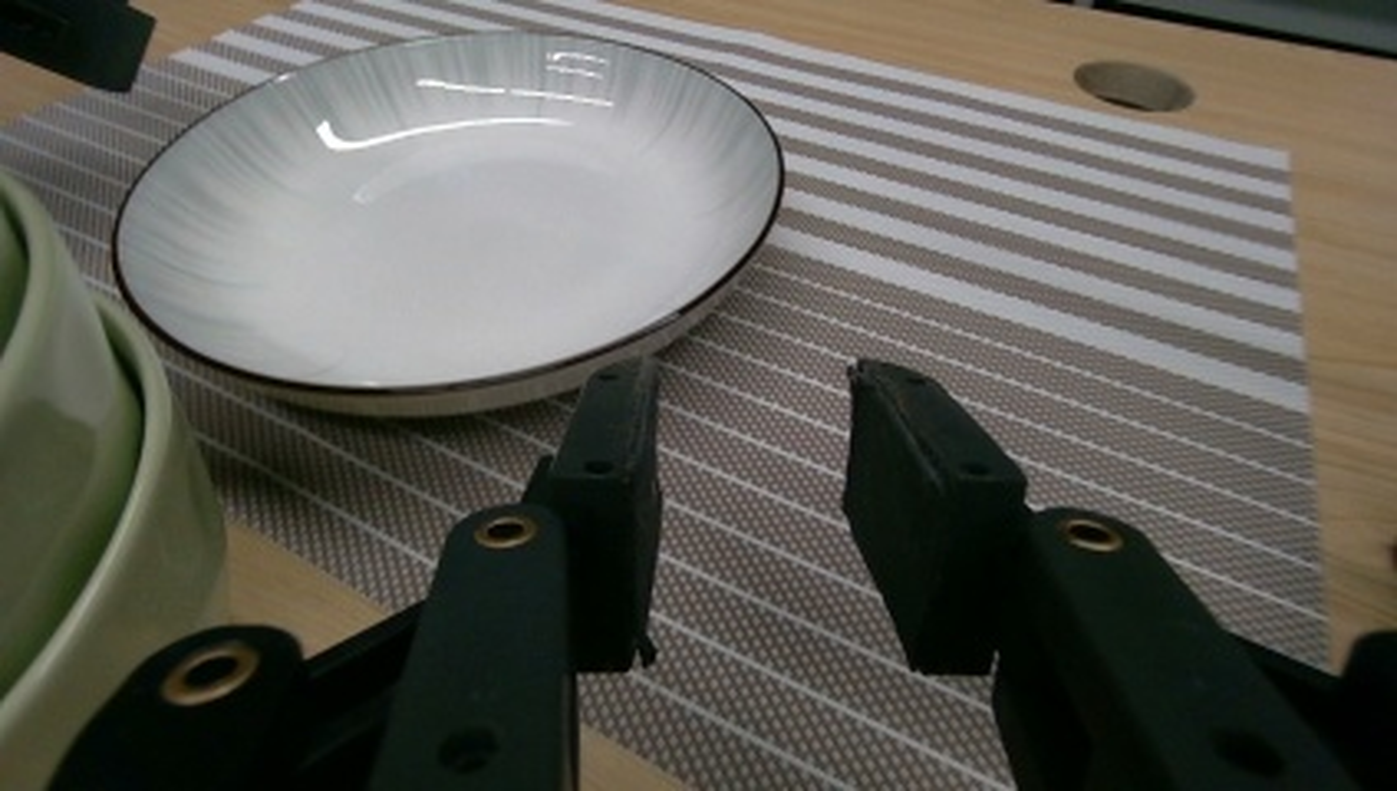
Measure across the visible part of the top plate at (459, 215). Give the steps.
Actual size ≈ 16.7 cm
Opposite edges: (116, 264), (780, 186)
Size in pixels = √((780 - 116)² + (264 - 186)²) = 669 px
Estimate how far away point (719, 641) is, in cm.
14.5
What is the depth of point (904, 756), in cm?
13.0
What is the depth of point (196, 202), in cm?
20.6
